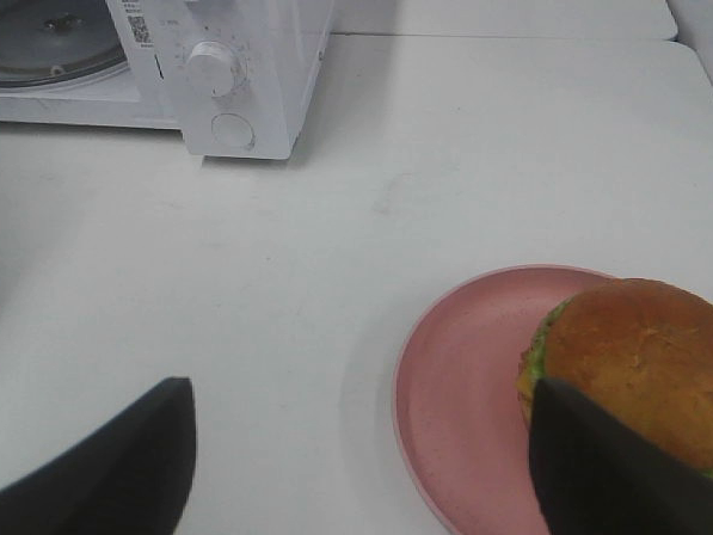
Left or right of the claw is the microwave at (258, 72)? Left!
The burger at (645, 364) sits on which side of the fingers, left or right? Right, as far as I can tell.
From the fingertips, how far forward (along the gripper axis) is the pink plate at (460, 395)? About 8.4 inches, forward only.
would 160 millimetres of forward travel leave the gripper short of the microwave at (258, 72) yes
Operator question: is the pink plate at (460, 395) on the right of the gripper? yes
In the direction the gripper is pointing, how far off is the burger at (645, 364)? Looks like 5.4 inches.
